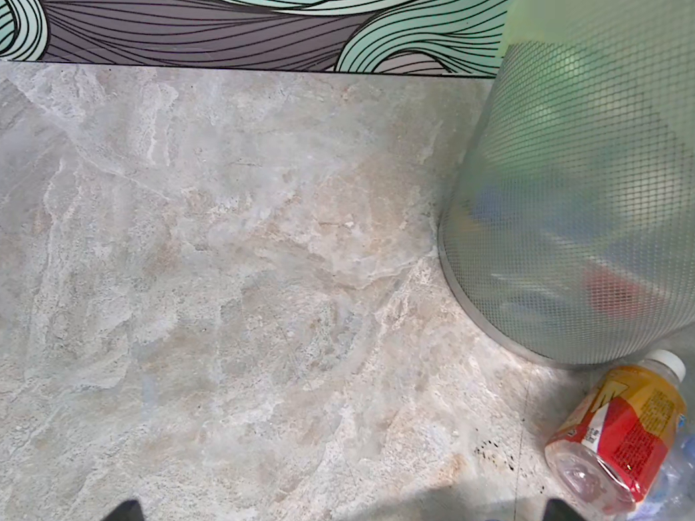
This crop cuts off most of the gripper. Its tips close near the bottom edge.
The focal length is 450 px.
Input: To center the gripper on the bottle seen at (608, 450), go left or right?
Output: right
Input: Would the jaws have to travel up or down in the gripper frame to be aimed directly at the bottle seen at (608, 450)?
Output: down
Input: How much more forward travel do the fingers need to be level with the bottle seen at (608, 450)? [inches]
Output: 5.9
